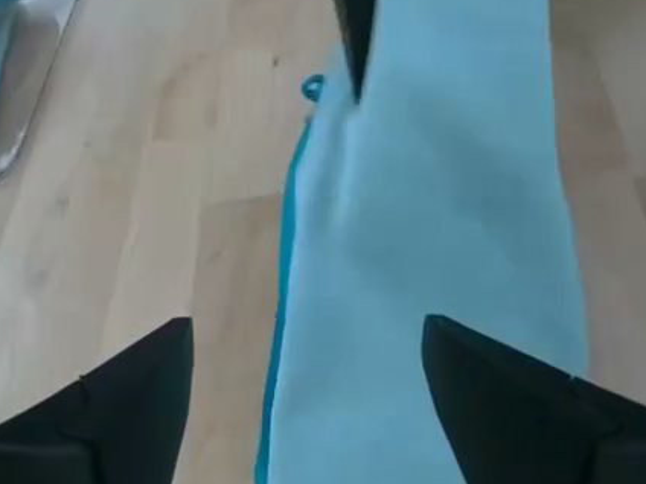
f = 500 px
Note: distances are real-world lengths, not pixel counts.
Input: Any idea how far pixel [556, 423] is from pixel [483, 312]? No need to be exact. Tell me briefly.
Output: Roughly 11 cm in a straight line.
Input: Which of pixel [52, 206] and pixel [556, 423] is at the front, depth-wise? Answer in a sentence.
Output: Pixel [556, 423] is closest.
Input: Measure pixel [115, 306] to pixel [52, 206], straight line. No need to be exact. Tell me briefly.
Output: approx 9 cm
Input: Pixel [29, 67] is how far from the camera? No need to be exact. Answer in a sentence.
Output: It's 36 cm away.
Input: At what distance from the camera does pixel [494, 472] appear? No need to be exact. Tell me briefly.
Output: 8 cm from the camera.
Input: Depth reading at pixel [483, 312]? No need to be exact. Answer in a sentence.
Output: The camera is 18 cm from pixel [483, 312].
Input: How much distance separates the camera from pixel [115, 306]? No need to be exact. Answer in a sentence.
Output: Its depth is about 24 cm.
Input: Estimate depth: pixel [163, 326]. No need to be exact. Tell me briefly.
Output: Somewhere near 10 cm.
